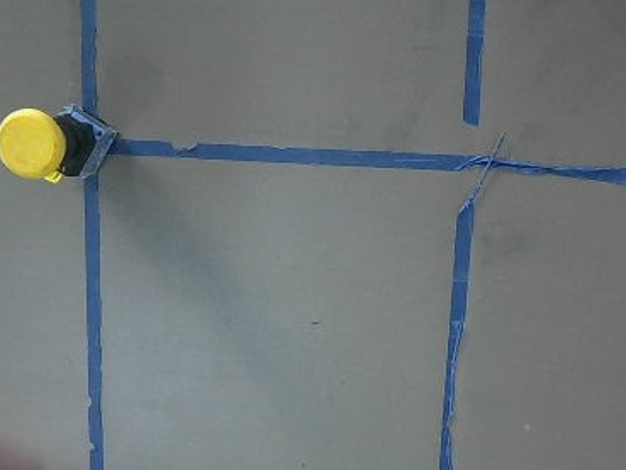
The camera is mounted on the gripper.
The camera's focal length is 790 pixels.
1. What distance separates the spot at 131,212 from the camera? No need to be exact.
53 cm
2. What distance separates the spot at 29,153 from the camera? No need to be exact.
45 cm
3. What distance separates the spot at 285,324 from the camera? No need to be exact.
52 cm
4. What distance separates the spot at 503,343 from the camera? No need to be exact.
49 cm
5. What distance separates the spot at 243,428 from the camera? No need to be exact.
53 cm
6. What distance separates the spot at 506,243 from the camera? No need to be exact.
48 cm
